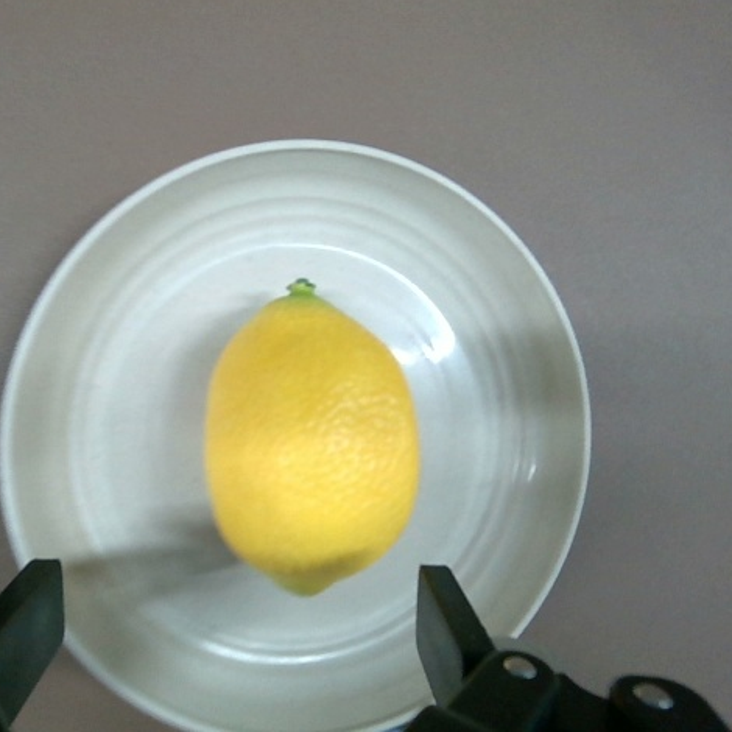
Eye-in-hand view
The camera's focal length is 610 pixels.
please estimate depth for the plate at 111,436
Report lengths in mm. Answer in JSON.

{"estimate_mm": 194}

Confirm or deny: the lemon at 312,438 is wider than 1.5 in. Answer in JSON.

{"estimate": true}

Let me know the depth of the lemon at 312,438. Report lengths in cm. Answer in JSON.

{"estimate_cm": 14.8}

